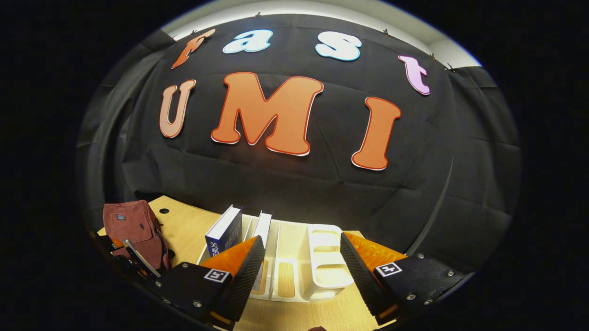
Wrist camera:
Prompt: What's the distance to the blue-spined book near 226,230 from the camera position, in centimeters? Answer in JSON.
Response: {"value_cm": 24}

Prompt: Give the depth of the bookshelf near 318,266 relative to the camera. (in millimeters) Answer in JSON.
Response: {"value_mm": 250}

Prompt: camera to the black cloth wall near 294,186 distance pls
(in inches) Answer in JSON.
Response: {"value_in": 21}

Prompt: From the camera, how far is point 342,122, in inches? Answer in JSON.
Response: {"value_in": 18}

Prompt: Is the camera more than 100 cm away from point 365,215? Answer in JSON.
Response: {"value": false}

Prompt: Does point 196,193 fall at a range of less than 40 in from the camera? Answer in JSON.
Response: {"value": true}

